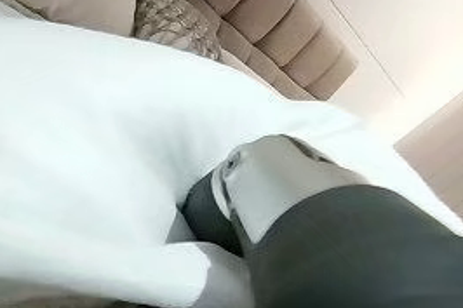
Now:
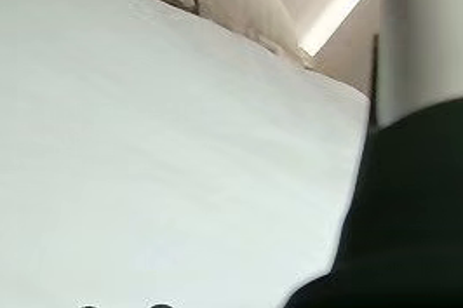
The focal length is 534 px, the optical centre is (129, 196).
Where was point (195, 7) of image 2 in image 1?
hidden
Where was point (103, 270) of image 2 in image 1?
out of view
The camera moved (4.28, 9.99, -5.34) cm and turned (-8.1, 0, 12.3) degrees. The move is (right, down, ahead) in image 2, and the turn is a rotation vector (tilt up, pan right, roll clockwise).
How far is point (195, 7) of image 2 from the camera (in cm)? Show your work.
In image 1: hidden, so can't triangulate
Depth ≈ 132.7 cm
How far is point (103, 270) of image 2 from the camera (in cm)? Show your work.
In image 1: out of view, so can't triangulate
Depth ≈ 30.4 cm
